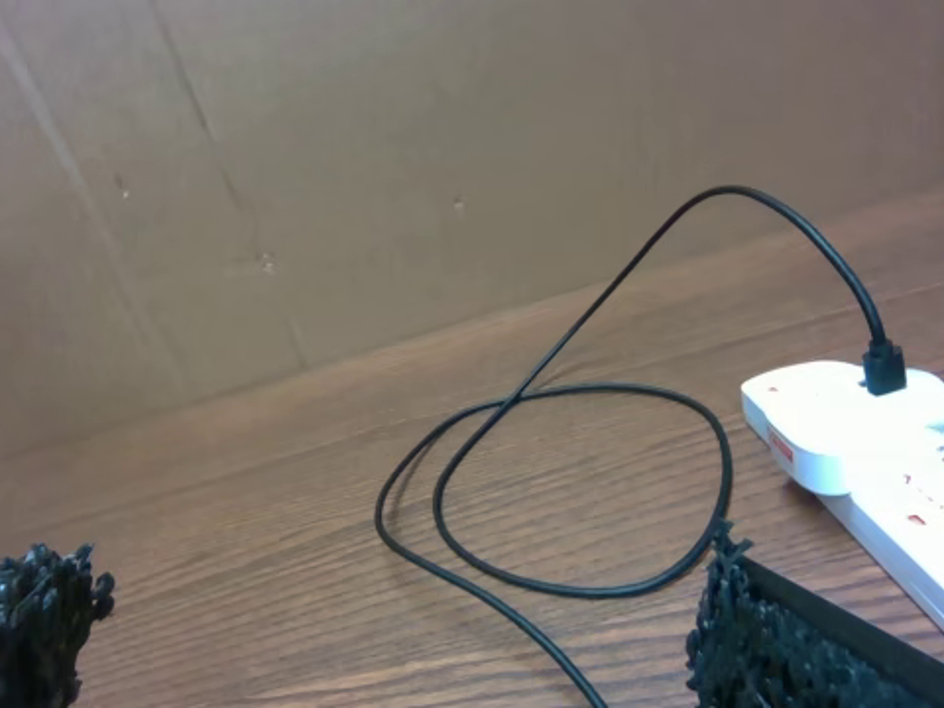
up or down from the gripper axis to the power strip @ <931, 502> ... Down.
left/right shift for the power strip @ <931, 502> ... Right: 21.7 cm.
